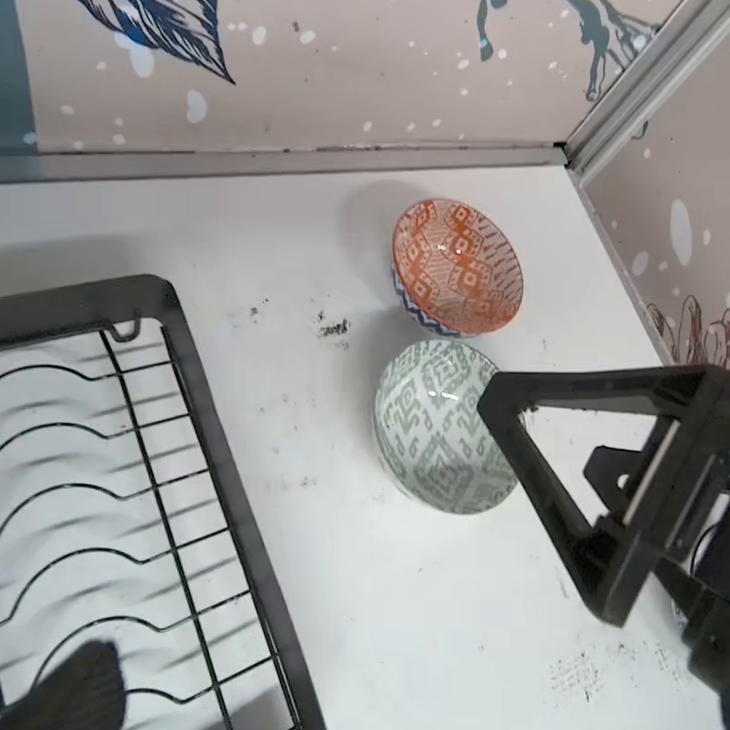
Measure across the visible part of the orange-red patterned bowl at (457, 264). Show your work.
Actual size ≈ 10.7 cm
Edges: (393, 271), (520, 262)
Size in the image = √((520 − 393)² + (271 − 262)²) = 127 px
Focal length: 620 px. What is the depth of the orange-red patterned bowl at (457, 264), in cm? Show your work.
Depth = focal length × actual size ÷ size in the image = 620 × 10.7 ÷ 127 = 52.2 cm
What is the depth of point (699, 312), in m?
0.669
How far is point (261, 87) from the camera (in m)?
0.511
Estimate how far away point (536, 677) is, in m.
0.431
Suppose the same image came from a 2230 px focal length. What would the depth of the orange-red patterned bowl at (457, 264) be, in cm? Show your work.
Depth = focal length × actual size ÷ size in the image = 2230 × 10.7 ÷ 127 = 187.9 cm
